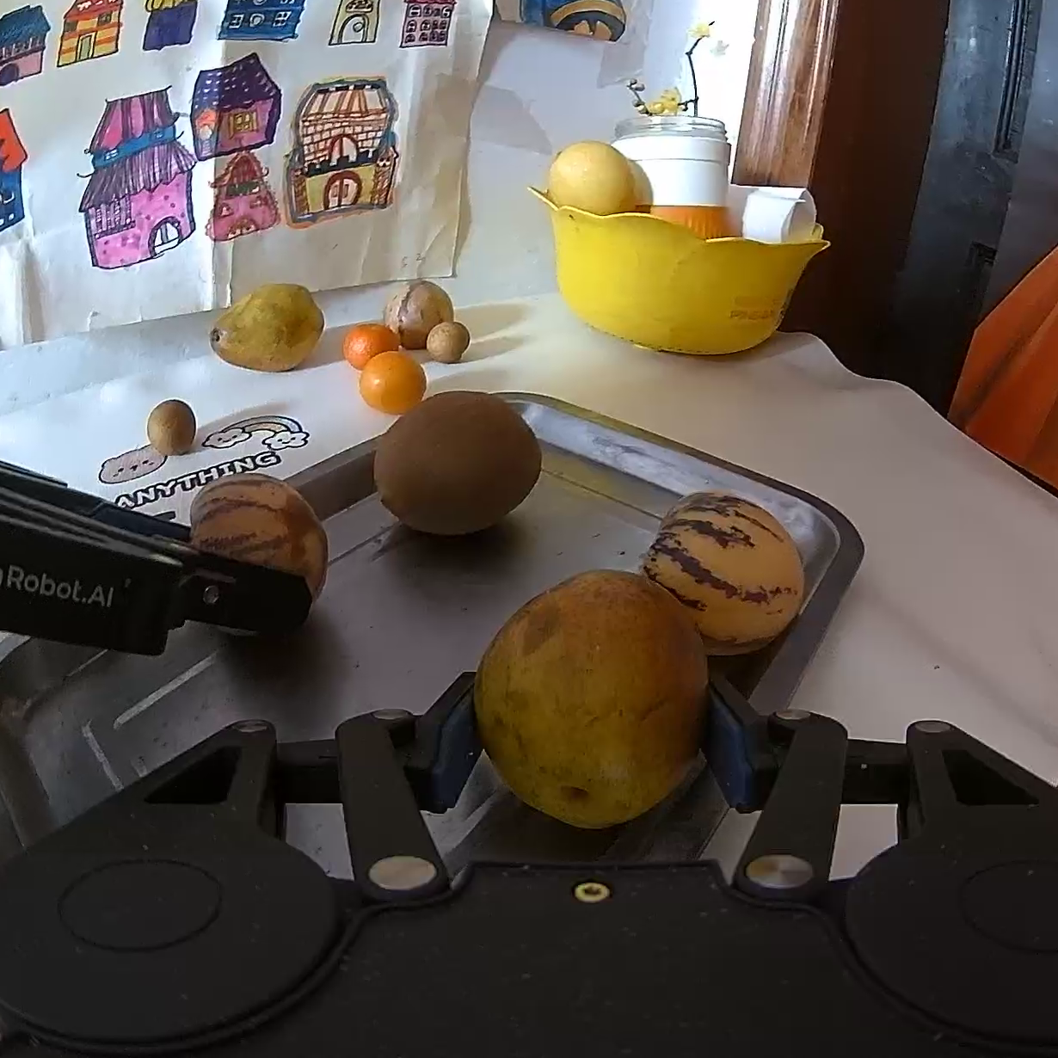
Splitting the image down the middle and listing items per half, on which half's list, left or right, does the striped fruit located at (721, 555) not appear? -> left
If the photo were cut vertically halfway between the brown round fruit located at (458, 462) and the striped fruit located at (721, 555), would the striped fruit located at (721, 555) be on the right or left piece? -> right
